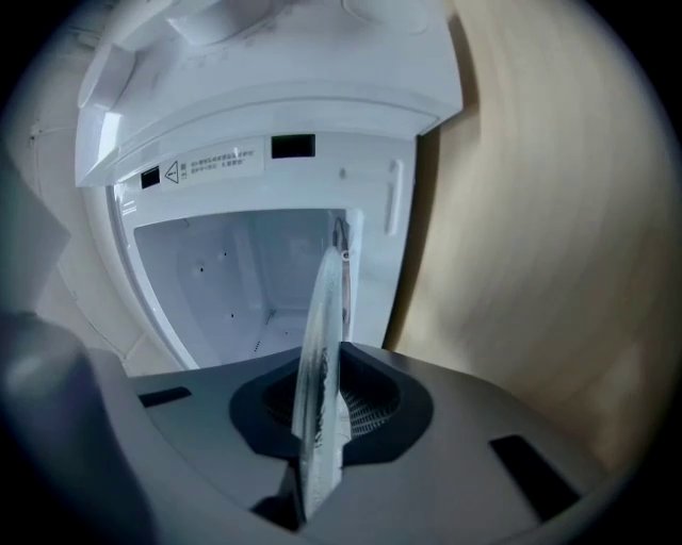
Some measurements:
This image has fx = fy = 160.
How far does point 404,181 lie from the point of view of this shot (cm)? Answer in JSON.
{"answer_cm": 8.4}
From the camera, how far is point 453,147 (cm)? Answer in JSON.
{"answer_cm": 6.3}
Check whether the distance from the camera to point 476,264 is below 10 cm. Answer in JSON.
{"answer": true}
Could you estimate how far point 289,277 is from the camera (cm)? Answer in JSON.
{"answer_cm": 37.9}
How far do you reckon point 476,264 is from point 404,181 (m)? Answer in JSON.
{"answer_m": 0.060}
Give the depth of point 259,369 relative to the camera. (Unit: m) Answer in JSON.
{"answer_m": 0.066}
